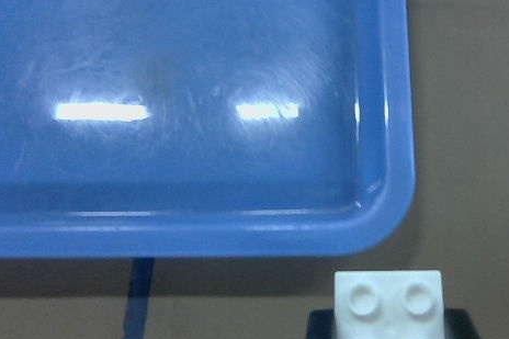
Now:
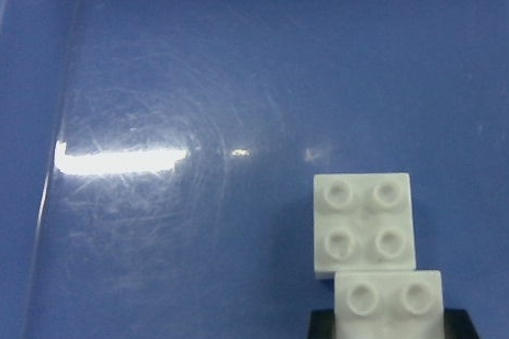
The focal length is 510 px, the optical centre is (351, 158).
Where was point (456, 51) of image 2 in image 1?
out of view
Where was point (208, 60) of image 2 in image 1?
out of view
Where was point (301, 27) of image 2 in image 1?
out of view
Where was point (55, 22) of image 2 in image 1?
out of view
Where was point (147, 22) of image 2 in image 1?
out of view
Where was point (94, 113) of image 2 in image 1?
out of view
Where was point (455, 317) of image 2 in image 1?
on the gripper
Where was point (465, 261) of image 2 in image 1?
out of view
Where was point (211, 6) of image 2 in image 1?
out of view
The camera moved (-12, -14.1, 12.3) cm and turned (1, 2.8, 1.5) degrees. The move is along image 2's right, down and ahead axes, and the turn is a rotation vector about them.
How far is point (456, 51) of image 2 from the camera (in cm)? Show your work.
Match in image 1: out of view, so can't triangulate
Depth by eye ≈ 21.0 cm
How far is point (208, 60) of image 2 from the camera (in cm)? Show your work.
Match in image 1: out of view, so can't triangulate
Depth by eye ≈ 20.5 cm
